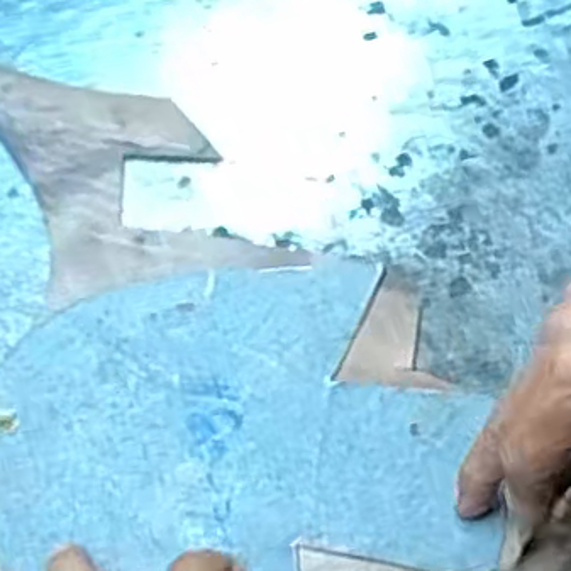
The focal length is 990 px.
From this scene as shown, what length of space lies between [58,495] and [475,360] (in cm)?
18.7

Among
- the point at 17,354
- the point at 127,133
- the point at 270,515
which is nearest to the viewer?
the point at 270,515

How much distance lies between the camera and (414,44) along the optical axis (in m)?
0.541

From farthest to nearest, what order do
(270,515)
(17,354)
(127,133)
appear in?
(127,133)
(17,354)
(270,515)

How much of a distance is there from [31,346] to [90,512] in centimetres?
8.7

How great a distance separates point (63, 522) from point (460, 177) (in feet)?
0.812

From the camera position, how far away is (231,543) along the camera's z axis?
39.7 centimetres

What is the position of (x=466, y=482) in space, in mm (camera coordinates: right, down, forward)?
(72, 78, 387)

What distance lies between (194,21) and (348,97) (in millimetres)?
106

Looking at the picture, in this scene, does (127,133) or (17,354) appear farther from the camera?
(127,133)

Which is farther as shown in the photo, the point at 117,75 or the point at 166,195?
the point at 117,75

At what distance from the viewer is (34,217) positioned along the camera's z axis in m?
0.499

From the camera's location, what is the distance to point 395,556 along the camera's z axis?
391 millimetres

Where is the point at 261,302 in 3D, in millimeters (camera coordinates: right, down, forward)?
(-11, 8, 458)

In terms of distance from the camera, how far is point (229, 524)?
0.401m

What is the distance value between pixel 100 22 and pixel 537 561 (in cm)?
37.9

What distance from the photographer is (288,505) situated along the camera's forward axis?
40.4 centimetres

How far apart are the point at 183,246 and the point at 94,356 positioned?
0.230ft

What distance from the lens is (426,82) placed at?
1.729ft

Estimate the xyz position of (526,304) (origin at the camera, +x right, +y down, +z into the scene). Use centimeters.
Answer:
(11.0, 0.9, 44.9)

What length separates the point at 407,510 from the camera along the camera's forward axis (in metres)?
0.399

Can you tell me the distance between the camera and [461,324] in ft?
1.466

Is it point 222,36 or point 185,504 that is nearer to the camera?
point 185,504
